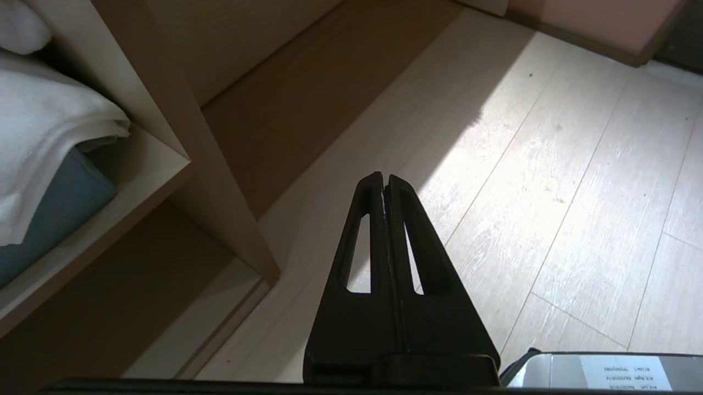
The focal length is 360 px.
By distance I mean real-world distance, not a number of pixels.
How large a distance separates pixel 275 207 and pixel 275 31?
1.962 feet

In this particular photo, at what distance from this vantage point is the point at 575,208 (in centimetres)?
85.3

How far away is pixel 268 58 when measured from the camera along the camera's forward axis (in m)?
1.136

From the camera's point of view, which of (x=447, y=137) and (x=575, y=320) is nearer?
(x=575, y=320)

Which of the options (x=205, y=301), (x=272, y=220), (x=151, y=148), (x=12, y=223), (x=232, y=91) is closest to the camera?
(x=12, y=223)

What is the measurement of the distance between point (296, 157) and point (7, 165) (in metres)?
0.683

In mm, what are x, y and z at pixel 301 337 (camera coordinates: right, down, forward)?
(-101, 270, 701)

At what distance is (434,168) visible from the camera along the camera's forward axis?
0.916 m

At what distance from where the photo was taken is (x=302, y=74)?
3.601 feet

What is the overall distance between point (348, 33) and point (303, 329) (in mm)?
967

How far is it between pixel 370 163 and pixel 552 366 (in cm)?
60.5

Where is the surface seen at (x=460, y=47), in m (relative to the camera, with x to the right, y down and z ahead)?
(0.352, -0.503, 1.162)

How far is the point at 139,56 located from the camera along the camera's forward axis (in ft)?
0.943

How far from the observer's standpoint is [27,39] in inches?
13.70

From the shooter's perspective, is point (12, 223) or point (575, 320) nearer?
point (12, 223)

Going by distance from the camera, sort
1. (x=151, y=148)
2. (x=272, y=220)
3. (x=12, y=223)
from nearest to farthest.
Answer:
(x=12, y=223)
(x=151, y=148)
(x=272, y=220)

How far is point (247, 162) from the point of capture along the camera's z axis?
92.8cm

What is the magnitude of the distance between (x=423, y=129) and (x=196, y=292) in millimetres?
689

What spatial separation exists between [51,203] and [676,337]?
3.348 ft

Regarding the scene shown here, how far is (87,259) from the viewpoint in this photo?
34.8 cm

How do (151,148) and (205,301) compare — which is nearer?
(151,148)

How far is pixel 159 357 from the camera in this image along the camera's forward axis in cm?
62.1

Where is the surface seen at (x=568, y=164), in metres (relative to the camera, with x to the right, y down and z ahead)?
(0.561, -0.096, 0.921)
